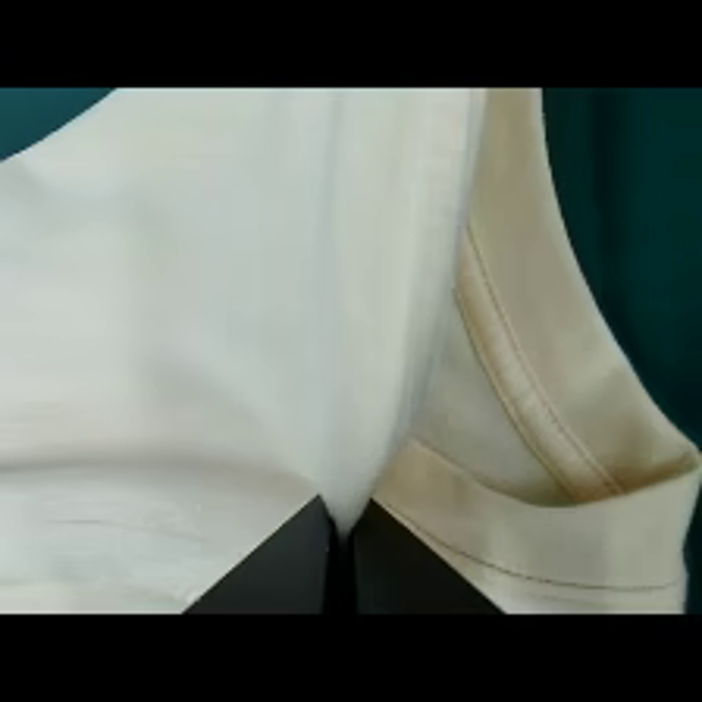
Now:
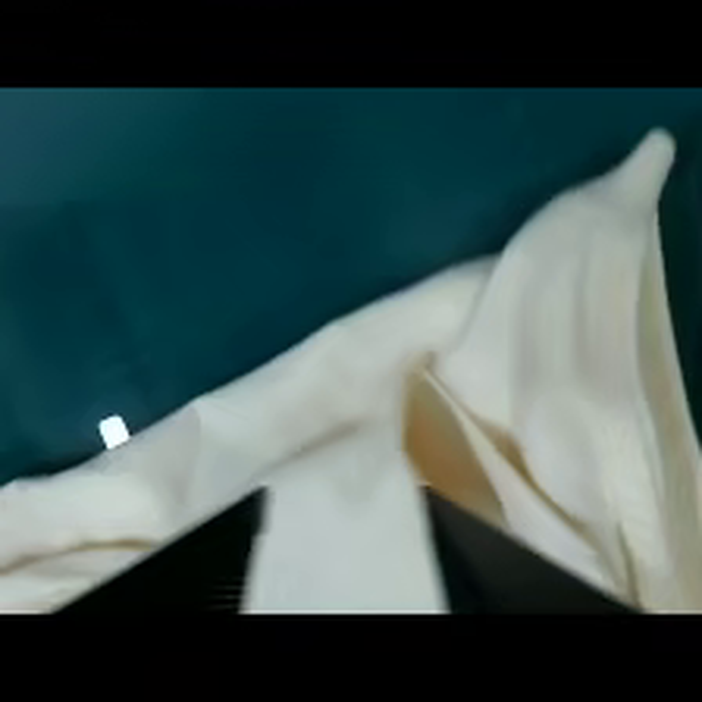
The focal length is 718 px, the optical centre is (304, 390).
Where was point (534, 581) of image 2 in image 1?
on the gripper
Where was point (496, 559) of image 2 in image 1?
on the gripper
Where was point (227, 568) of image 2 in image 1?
on the gripper
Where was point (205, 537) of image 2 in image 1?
on the gripper
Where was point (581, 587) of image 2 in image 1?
on the gripper
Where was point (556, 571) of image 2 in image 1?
on the gripper
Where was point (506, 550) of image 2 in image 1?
on the gripper
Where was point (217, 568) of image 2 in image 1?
on the gripper
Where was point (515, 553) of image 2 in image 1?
on the gripper
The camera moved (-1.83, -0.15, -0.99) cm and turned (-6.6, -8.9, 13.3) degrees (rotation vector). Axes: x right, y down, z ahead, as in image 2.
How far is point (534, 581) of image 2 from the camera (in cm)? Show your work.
In image 1: it moves with the camera, so can't triangulate
Depth ~ 11.4 cm
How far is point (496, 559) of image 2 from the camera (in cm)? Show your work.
In image 1: it moves with the camera, so can't triangulate
Depth ~ 12.2 cm
